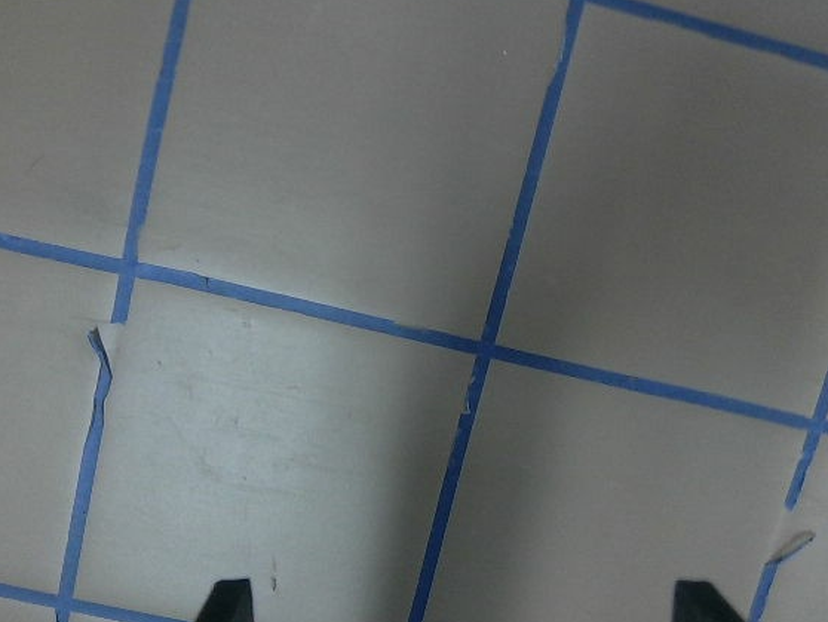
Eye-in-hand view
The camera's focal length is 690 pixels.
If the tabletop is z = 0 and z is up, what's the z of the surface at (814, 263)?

0 mm

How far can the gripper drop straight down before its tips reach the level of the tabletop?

310 mm

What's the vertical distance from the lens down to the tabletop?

460 mm

